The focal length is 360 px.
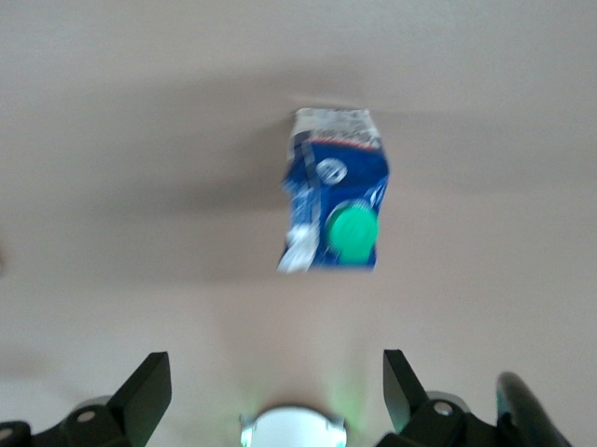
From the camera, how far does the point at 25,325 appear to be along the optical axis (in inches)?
22.22

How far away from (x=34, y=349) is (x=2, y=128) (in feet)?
1.229

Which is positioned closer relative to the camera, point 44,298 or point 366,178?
point 366,178

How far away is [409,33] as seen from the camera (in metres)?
0.350

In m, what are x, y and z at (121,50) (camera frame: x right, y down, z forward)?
(-0.186, -0.181, 0.370)

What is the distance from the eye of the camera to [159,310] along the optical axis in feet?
1.754

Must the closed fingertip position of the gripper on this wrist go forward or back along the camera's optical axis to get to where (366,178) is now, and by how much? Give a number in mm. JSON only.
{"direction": "forward", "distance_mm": 67}

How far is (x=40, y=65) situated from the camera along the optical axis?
381 millimetres

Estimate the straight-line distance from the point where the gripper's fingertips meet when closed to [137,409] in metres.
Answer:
0.063

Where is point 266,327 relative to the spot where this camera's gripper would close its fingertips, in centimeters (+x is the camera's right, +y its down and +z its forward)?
(-4.1, 9.3, 37.5)

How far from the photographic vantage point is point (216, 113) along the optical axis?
0.396 metres

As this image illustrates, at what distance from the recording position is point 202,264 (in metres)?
0.491

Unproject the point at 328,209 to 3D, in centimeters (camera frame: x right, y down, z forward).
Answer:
(1.7, -1.0, 22.6)

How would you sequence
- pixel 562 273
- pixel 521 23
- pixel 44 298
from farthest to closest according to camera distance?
pixel 44 298
pixel 562 273
pixel 521 23

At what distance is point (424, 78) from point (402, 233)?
18.2 centimetres

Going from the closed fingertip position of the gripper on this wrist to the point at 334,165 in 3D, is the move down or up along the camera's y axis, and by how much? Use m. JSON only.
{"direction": "up", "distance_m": 0.099}

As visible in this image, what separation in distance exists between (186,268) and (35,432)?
0.538 metres

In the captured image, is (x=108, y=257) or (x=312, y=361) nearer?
(x=108, y=257)

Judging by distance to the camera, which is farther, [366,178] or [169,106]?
[169,106]

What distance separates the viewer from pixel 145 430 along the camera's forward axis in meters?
0.125

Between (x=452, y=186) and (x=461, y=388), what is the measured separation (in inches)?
14.13

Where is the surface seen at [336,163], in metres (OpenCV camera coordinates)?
(0.023, -0.040, 0.237)

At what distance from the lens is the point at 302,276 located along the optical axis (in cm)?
49.2

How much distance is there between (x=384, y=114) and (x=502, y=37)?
0.129m

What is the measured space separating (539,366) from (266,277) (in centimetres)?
44.2

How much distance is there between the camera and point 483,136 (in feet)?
1.287

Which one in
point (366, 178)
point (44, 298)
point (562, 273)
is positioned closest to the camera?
point (366, 178)
